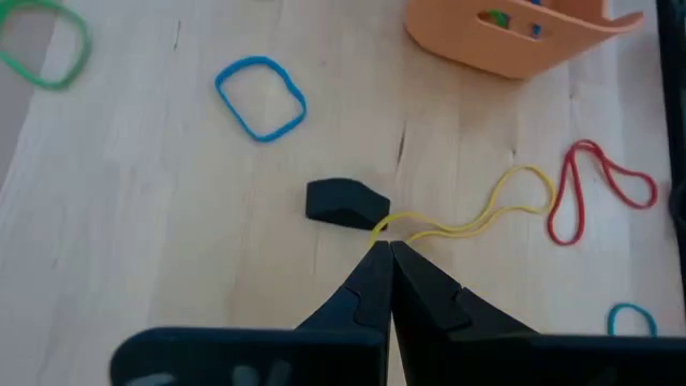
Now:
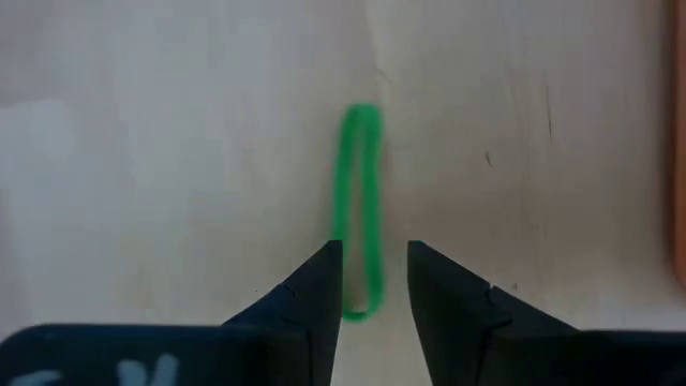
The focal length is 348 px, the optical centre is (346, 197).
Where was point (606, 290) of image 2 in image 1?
[364, 20]
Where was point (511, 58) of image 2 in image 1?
out of view
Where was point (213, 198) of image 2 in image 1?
out of view
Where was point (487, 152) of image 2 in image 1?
out of view
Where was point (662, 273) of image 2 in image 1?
[390, 23]
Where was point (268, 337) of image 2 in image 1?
on the gripper
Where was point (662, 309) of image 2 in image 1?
[386, 36]
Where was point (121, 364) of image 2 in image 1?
on the gripper
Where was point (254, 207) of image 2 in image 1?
out of view
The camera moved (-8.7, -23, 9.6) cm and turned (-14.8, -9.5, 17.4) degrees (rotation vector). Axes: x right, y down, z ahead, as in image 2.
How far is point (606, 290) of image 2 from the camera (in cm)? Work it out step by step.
In image 1: (364, 20)
Lens distortion: small
With the camera's turn undone = (364, 20) rotated by (14.8, 9.5, -17.4) degrees = (350, -121)
Parallax in y = -121 - 290 = -411 px
Pixels from centre = -121 - 197 = -318 px
Depth = (focal length × move down - pixels from centre × move ahead) / parallax = (348 × (-23) - (-318) × 9.6) / (-411) = (-8004 - (-3052.8)) / (-411) = -4951.2 / (-411) = 12.0 cm
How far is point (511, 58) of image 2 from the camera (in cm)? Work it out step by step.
In image 1: out of view, so can't triangulate
Estimated depth ≈ 11.6 cm
